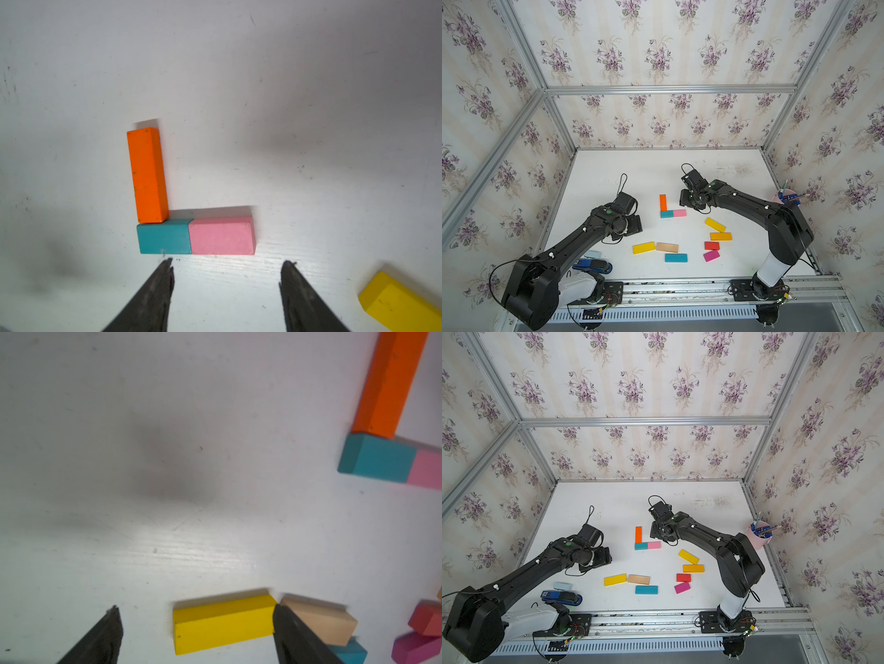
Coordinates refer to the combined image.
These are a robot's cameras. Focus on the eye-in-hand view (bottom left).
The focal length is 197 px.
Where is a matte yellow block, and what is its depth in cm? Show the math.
Pixel: (222, 624)
Edges: (221, 603), (228, 644)
Apparent span = sqrt((228 - 221)^2 + (644 - 603)^2) = 42 px
Actual span ≈ 3.4 cm
Distance = focal length * actual span / apparent span = 197 * 3.4 / 42 = 15.9 cm
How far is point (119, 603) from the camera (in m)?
0.150
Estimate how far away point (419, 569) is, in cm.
22.2
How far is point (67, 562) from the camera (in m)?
0.134
